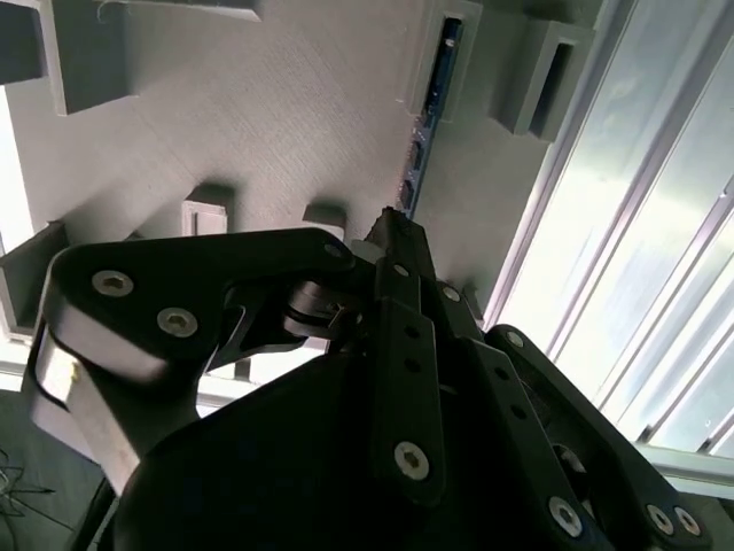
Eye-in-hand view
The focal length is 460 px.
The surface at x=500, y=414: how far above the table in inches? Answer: Roughly 4.8 inches
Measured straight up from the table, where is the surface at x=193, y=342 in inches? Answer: Roughly 4.8 inches
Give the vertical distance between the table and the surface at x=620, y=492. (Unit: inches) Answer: Roughly 5.0 inches
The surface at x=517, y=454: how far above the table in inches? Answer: Roughly 5.1 inches
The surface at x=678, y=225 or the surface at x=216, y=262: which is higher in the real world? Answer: The surface at x=216, y=262
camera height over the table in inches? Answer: Roughly 7.0 inches
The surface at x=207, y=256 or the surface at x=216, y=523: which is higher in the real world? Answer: The surface at x=216, y=523
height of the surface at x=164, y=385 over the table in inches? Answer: Roughly 5.0 inches
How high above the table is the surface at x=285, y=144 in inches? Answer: Roughly 0.0 inches
